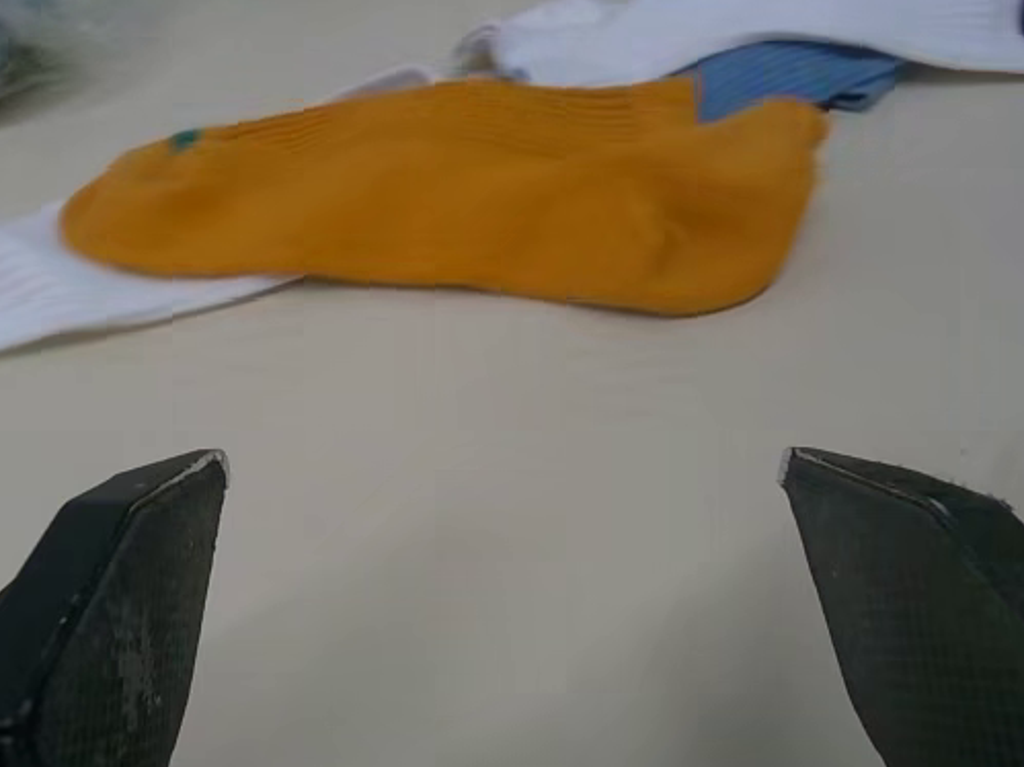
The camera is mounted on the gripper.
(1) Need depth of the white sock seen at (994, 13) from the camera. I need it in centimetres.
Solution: I'd say 25.6 centimetres.
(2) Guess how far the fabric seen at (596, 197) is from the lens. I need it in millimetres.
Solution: About 205 millimetres from the camera.
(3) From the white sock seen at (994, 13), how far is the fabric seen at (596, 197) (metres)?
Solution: About 0.163 metres apart.
